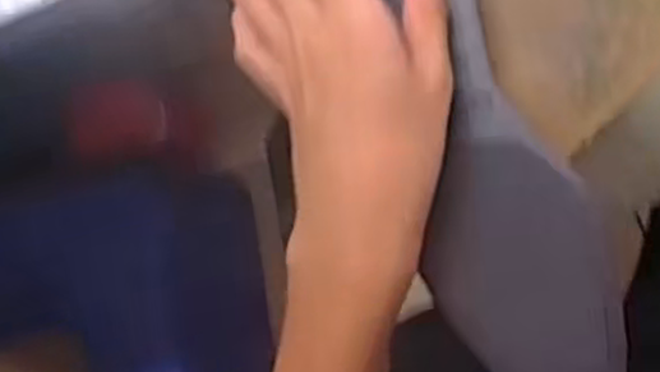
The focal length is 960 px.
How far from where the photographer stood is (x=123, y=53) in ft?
3.726

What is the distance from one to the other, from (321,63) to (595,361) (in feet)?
0.558

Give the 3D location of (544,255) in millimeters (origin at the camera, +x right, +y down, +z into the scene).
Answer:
(92, 30, 405)

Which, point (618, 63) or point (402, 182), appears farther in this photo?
point (618, 63)

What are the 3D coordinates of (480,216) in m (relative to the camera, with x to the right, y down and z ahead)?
(0.065, 0.013, 0.410)

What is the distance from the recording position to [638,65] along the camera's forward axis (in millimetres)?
439

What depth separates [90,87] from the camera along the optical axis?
113.7 centimetres

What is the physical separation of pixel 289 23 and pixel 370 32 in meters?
0.038

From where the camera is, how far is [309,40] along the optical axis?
398mm

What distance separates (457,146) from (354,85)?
2.28 inches

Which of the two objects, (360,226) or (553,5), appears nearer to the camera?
(360,226)

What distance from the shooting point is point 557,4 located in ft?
1.442

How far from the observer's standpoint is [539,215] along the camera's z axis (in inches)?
15.95

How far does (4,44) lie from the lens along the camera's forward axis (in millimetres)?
1113

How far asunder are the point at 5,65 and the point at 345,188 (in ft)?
2.727

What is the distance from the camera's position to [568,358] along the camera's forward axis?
401mm

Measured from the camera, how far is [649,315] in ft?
1.857

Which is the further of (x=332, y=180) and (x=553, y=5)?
(x=553, y=5)

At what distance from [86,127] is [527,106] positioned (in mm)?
792

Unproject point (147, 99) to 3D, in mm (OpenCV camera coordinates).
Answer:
(-206, -101, 1145)

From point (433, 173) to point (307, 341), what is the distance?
0.088m
